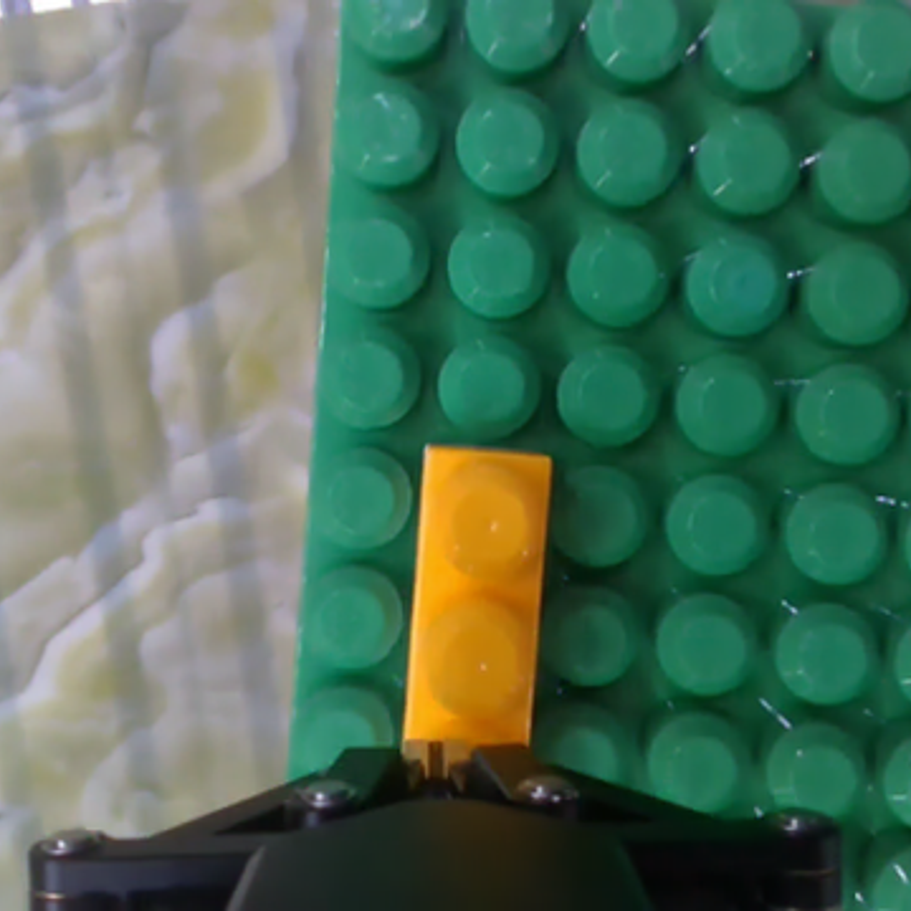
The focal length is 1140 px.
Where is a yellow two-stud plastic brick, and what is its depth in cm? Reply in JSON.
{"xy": [487, 489], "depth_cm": 26.6}
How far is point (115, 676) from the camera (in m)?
0.36
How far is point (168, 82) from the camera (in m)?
0.36
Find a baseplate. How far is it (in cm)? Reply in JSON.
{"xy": [800, 261], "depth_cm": 30.5}
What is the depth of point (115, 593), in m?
0.36
